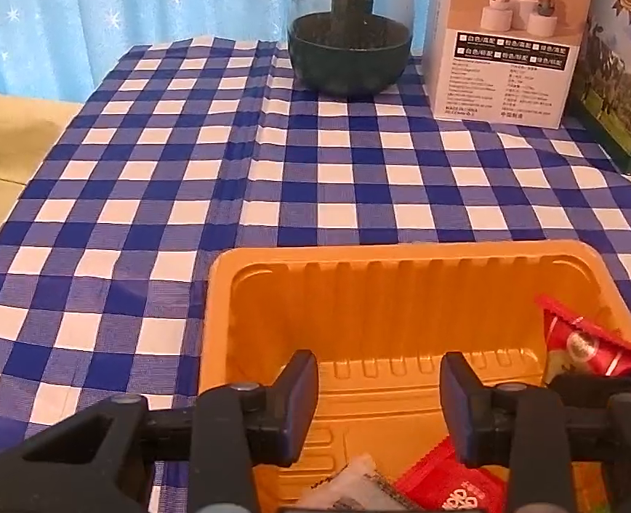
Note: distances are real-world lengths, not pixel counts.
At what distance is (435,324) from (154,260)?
18.9cm

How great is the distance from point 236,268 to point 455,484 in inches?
5.85

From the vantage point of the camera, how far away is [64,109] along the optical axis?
0.887m

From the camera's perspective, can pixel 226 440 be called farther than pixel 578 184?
No

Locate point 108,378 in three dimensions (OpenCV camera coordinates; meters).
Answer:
(-0.120, 0.070, 0.293)

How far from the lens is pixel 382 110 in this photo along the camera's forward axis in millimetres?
512

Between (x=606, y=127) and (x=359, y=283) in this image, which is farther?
(x=606, y=127)

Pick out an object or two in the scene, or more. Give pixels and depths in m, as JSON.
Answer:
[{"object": "pale packet", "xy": [353, 486], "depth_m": 0.232}]

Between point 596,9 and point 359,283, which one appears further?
point 596,9

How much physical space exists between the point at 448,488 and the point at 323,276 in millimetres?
122

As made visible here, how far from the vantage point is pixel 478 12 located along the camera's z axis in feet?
1.412

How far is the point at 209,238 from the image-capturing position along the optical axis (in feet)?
1.222

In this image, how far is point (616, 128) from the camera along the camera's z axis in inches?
17.61

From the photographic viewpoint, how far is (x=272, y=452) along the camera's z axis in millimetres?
97

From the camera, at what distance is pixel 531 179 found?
0.436 meters

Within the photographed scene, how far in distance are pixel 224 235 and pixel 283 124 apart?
15.9 centimetres

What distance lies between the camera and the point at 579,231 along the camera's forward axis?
385mm

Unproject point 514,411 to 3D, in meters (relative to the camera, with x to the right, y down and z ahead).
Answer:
(0.037, 0.030, 0.096)
